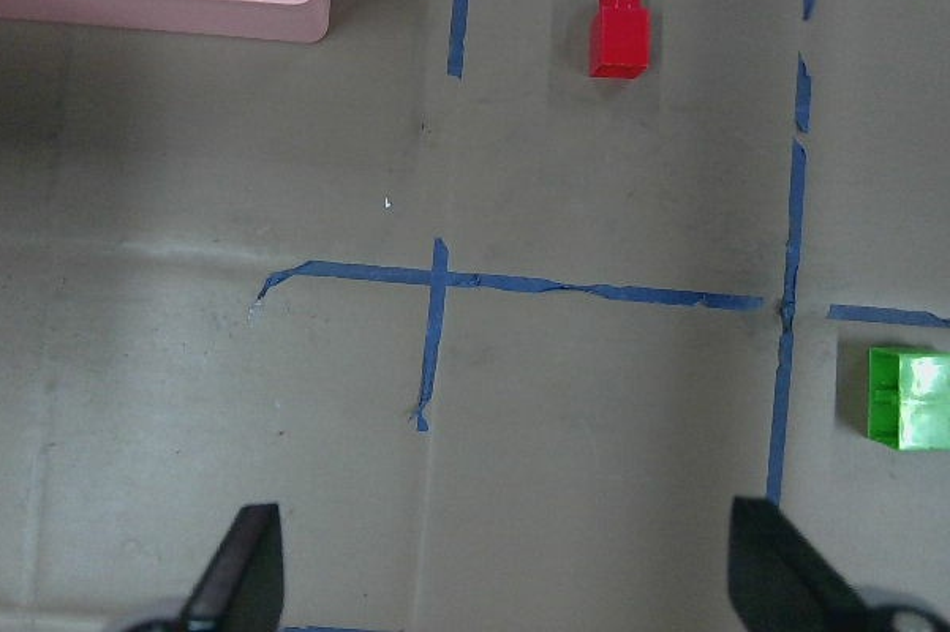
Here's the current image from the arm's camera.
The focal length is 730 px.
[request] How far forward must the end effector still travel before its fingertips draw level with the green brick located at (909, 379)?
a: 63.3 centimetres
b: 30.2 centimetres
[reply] b
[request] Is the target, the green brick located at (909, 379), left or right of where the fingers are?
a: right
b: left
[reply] a
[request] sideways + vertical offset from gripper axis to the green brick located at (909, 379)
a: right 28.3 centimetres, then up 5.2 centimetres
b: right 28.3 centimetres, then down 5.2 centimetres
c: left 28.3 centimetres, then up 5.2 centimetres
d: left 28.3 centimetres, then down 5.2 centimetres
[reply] b
